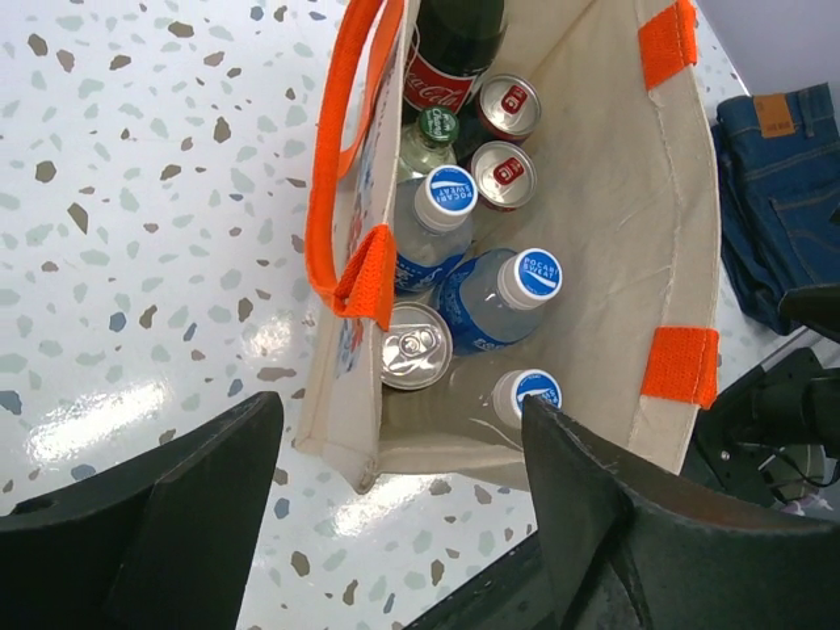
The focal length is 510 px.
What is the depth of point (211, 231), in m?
0.434
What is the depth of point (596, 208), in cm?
35.4
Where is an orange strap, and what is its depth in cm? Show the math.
Location: (680, 373)
Edges: (677, 399), (692, 327)
Apparent size = sqrt((692 - 677)^2 + (399 - 327)^2) = 74 px
True size ≈ 3.7 cm
Depth = focal length * true size / apparent size = 510 * 3.7 / 74 = 25.5 cm
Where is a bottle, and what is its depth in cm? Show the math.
Location: (491, 301)
Edges: (485, 252), (519, 340)
Apparent size = sqrt((519 - 485)^2 + (340 - 252)^2) = 94 px
True size ≈ 5.8 cm
Depth = focal length * true size / apparent size = 510 * 5.8 / 94 = 31.5 cm
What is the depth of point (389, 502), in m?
0.433
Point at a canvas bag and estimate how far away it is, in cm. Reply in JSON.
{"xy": [622, 209], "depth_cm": 32.6}
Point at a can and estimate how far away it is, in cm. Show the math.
Location: (418, 340)
Edges: (417, 303), (417, 389)
Apparent size = 389 - 303 = 86 px
True size ≈ 5.3 cm
Depth = focal length * true size / apparent size = 510 * 5.3 / 86 = 31.4 cm
